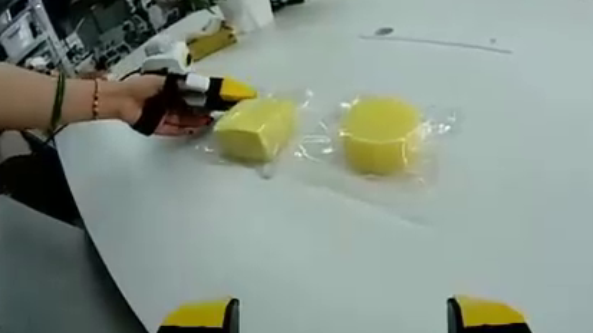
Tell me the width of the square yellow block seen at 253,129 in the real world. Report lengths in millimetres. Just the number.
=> 100
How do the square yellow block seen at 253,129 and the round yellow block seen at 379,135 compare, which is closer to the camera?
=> round yellow block
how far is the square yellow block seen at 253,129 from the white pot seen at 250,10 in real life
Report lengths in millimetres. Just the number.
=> 593
